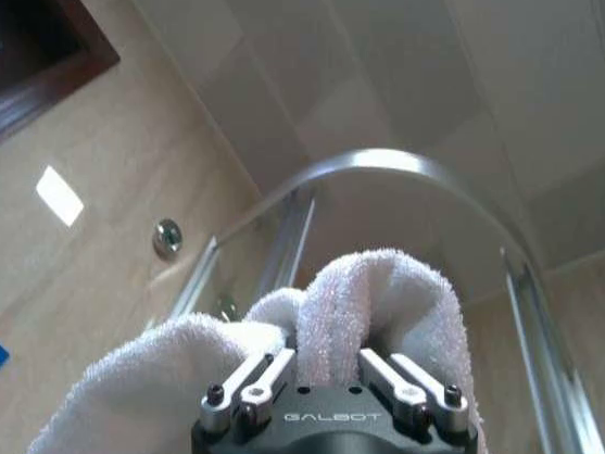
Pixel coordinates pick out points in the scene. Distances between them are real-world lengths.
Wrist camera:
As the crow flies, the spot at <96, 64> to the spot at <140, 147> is 0.22 m.
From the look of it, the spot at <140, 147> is 1.16 m from the camera.
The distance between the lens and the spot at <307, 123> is 1.37 m.
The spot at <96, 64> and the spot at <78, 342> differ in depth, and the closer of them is the spot at <78, 342>.
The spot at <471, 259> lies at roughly 1.39 m from the camera.
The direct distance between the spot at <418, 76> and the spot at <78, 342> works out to 1.17 m.
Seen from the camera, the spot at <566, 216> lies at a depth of 1.27 m.
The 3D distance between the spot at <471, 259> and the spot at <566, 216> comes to 0.33 m.
